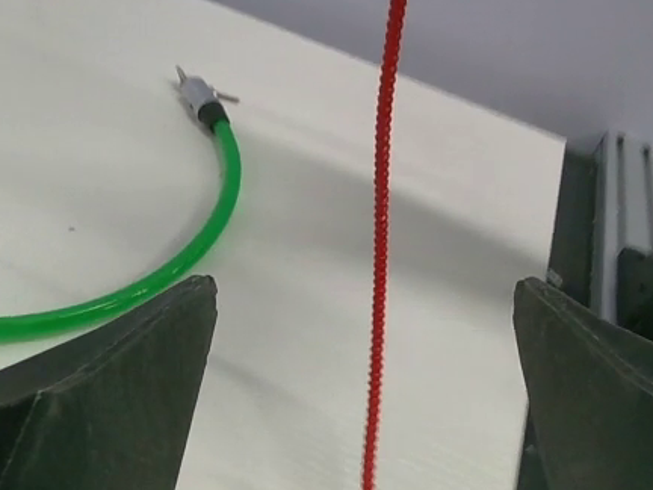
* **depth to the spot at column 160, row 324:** 11.4cm.
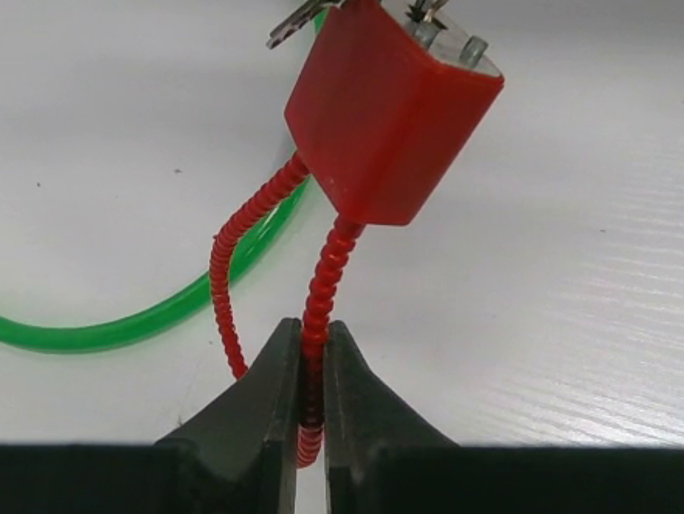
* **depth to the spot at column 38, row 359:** 29.9cm.
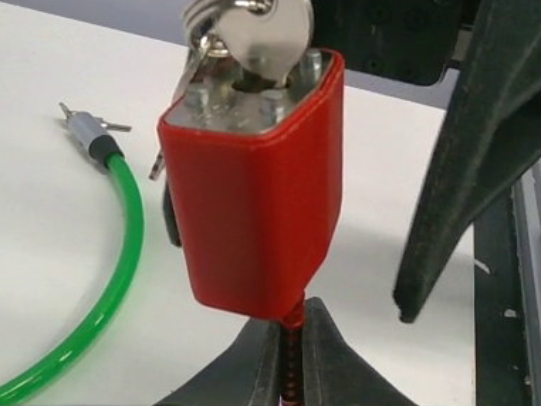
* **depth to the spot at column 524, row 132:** 13.1cm.
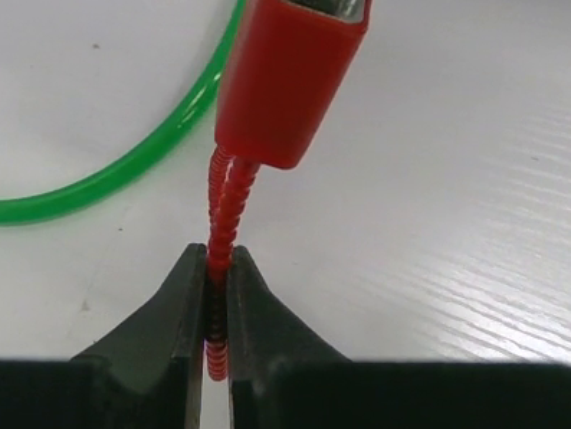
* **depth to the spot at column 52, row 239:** 25.1cm.
